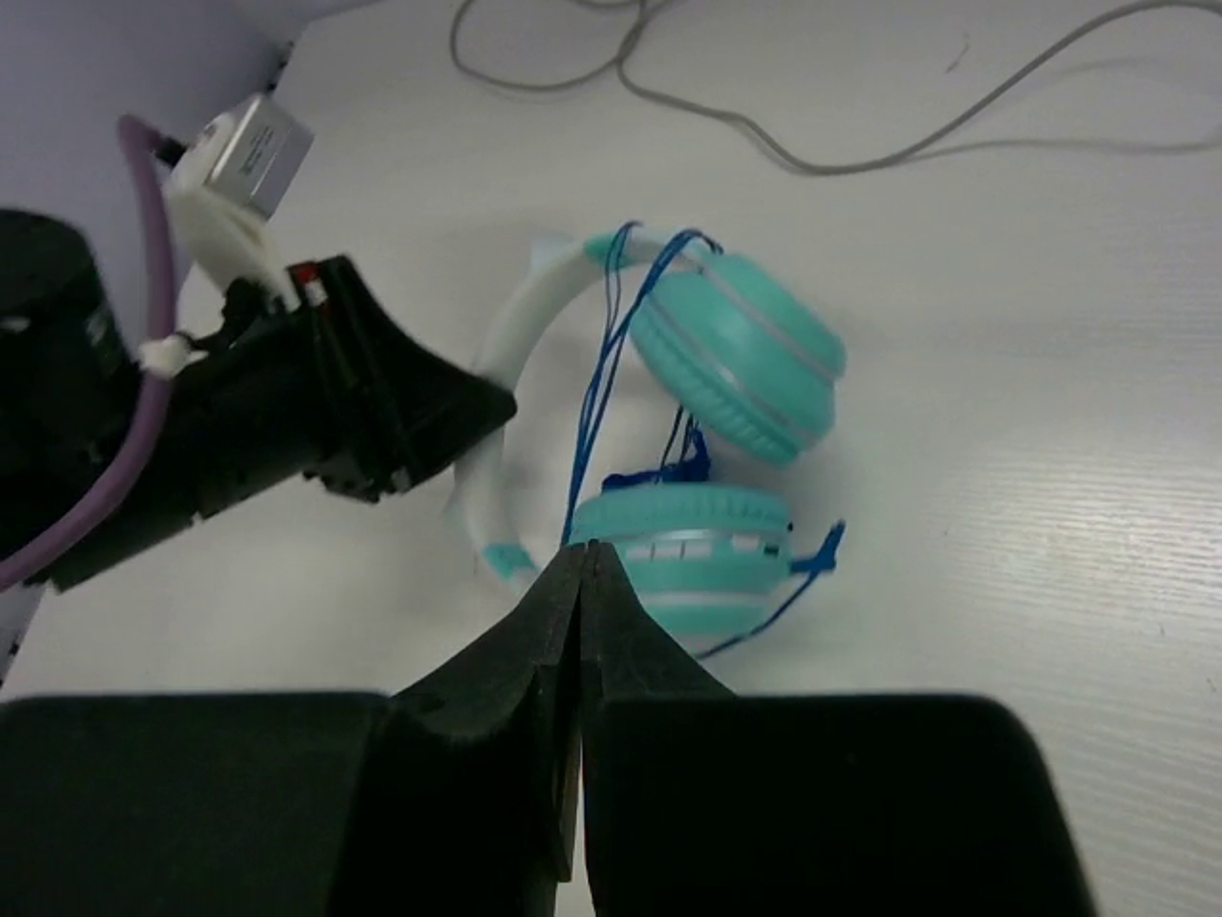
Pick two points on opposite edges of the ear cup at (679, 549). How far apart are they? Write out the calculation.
Actual span ≈ 5.6 cm
Endpoints: (676, 483), (685, 634)
Apparent span = √((685 - 676)² + (634 - 483)²) = 151 px
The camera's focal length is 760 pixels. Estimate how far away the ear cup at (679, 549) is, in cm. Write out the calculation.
Distance = focal length × actual span / apparent span = 760 × 5.6 / 151 = 28.2 cm
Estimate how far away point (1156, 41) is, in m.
0.362
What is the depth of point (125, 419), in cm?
22.7
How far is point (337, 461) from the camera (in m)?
0.309
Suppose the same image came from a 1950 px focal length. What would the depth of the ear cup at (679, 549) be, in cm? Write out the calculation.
Distance = focal length × actual span / apparent span = 1950 × 5.6 / 151 = 72.3 cm
